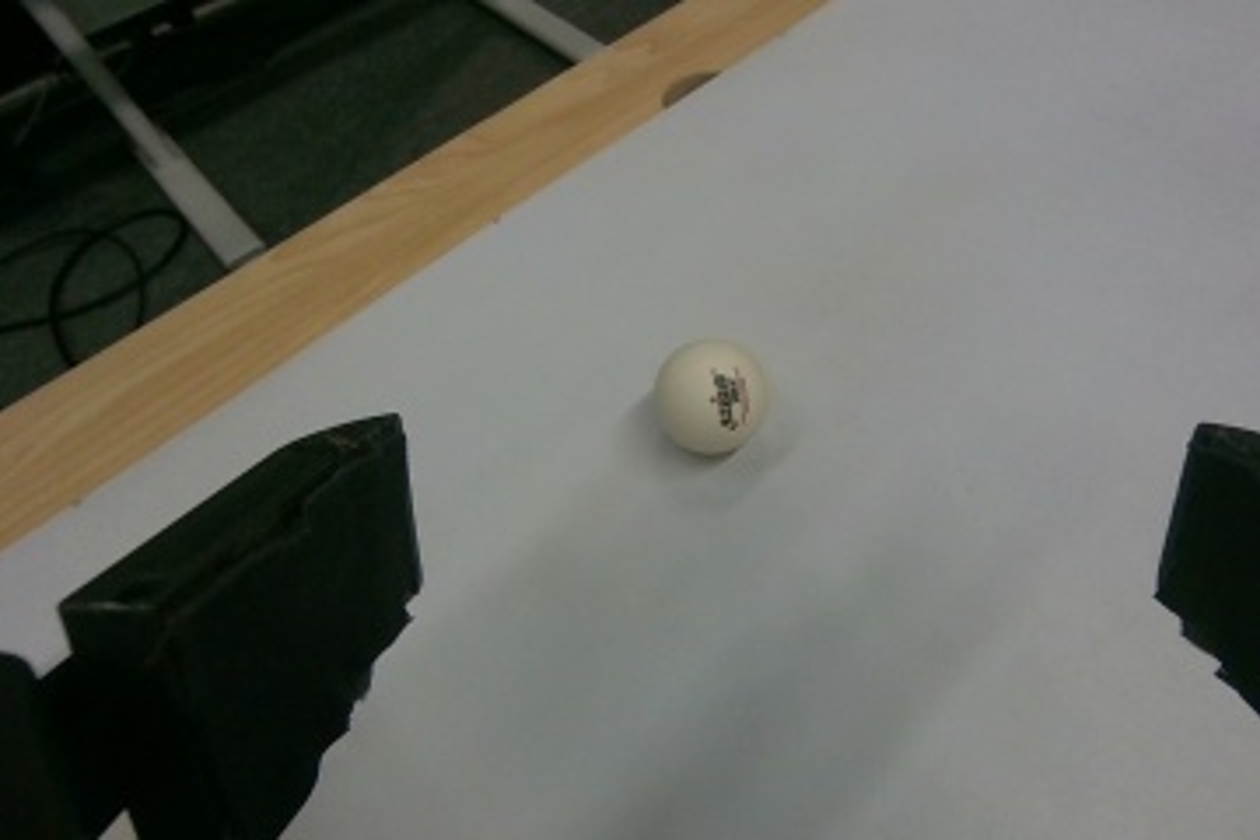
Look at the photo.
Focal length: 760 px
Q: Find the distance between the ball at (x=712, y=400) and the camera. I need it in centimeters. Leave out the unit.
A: 25.1
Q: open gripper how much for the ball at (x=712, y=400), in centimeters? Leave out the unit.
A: 3.7
